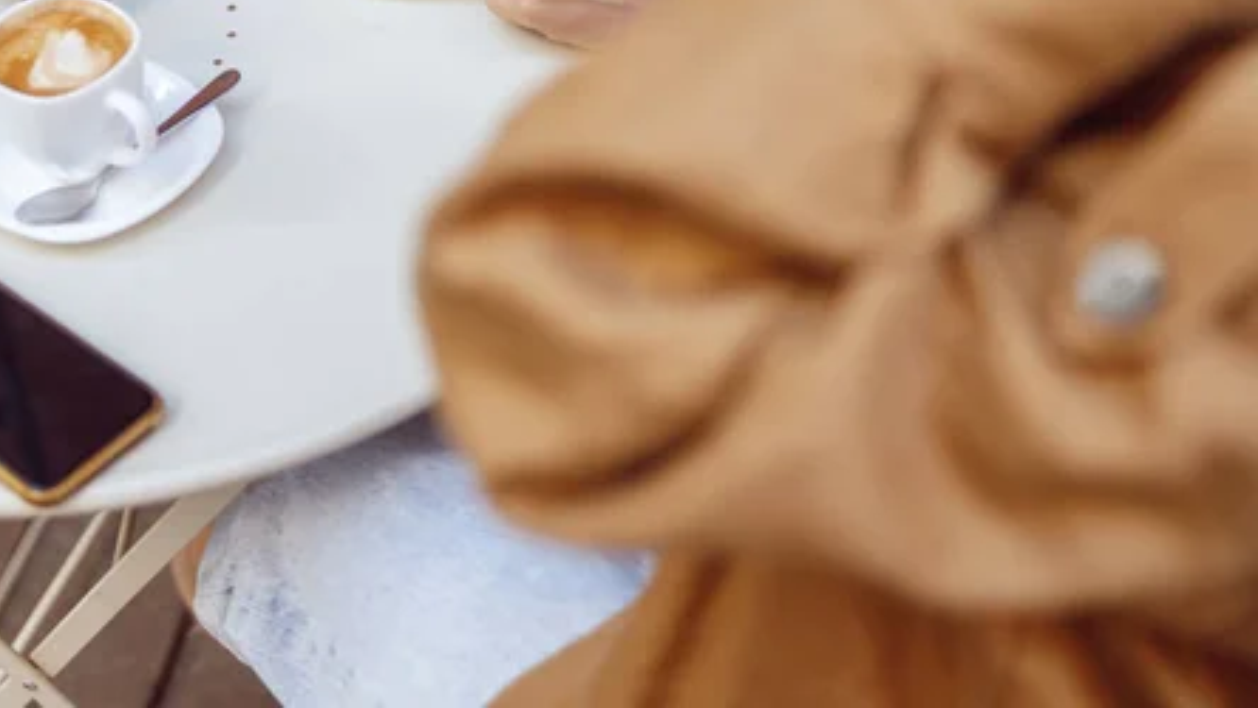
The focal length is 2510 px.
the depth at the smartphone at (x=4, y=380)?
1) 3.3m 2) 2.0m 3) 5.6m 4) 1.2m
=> 4) 1.2m
